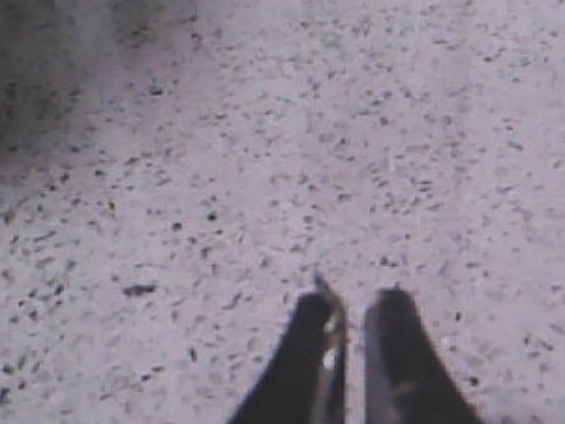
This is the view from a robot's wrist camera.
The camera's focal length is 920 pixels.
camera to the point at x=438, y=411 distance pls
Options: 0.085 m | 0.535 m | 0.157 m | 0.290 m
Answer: 0.085 m
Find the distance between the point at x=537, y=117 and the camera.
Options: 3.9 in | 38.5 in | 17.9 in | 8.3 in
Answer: 8.3 in
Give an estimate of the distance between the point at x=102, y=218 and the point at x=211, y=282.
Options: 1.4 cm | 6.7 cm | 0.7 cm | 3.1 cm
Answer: 3.1 cm
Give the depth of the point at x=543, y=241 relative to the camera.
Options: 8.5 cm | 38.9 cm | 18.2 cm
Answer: 18.2 cm
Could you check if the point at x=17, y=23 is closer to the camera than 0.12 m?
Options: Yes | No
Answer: No
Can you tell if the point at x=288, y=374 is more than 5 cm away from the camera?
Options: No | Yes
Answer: Yes
